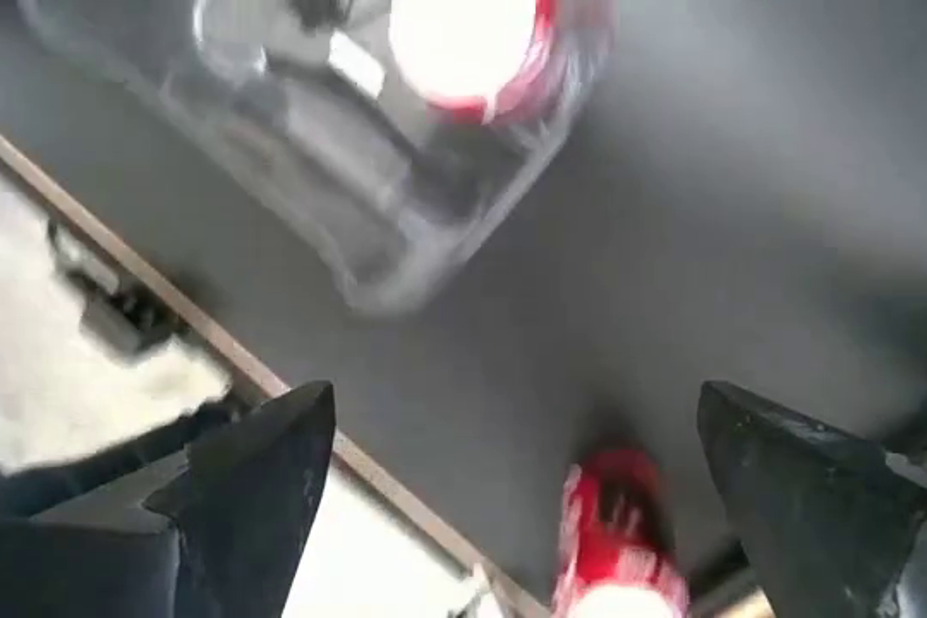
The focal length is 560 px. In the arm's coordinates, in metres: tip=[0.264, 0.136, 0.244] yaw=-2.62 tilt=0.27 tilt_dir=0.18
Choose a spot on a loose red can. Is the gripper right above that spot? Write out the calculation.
Loose red can: at (611, 526)
Where the gripper would land: (581, 237)
Error right in the picture ≈ 0.028 m
Error up in the picture ≈ -0.140 m
Picture right, in the arm's axes = (cos(yaw), sin(yaw)) = (cos(-2.62), sin(-2.62)) = (-0.867, -0.498)
Picture up, in the arm's axes = (-sin(yaw), cos(yaw)) = (0.498, -0.867)
Move = error right · picture right + error up · picture up = 0.028 · (-0.867, -0.498) + (-0.140) · (0.498, -0.867) = (-0.094, 0.107) m
Target = tip + move = (0.264, 0.136) + (-0.094, 0.107) = (0.170, 0.243) m
Distance to move = √((-0.094)² + 0.107²) = 0.142 m
Lined up (within 0.02 m)? 0.142 ≥ 0.02, so no
